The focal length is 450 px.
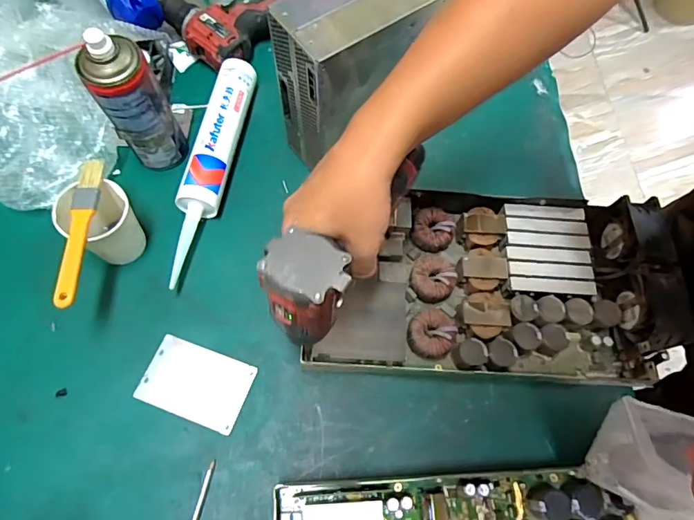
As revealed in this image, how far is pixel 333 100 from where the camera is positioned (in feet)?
1.456

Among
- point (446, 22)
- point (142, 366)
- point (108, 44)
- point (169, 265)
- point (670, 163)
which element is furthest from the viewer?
point (670, 163)

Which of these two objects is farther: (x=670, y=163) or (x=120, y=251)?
(x=670, y=163)

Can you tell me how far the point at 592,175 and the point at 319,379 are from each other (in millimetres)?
1397

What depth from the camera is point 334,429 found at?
46.2 centimetres

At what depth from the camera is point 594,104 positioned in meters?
1.661

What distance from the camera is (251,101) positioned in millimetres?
605

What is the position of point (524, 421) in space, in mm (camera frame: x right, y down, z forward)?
(187, 169, 474)

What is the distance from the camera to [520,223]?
20.92 inches

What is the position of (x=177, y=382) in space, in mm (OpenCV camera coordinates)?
(-178, 129, 473)

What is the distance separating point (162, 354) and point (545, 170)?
54.0 centimetres

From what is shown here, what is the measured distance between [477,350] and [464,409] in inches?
2.67

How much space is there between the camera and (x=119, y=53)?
1.409 ft

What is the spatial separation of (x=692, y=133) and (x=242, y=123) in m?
1.739

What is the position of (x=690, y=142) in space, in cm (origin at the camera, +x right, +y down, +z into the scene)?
(121.0, -41.5, 158.8)

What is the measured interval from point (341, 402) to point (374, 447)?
55mm

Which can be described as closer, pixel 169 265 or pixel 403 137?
pixel 403 137

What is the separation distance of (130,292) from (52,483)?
19.6cm

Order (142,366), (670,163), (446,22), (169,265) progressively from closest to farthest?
(446,22), (142,366), (169,265), (670,163)

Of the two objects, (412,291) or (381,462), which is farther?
(412,291)

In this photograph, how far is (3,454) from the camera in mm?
434

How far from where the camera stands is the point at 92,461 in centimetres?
44.0

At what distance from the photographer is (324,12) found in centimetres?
41.1
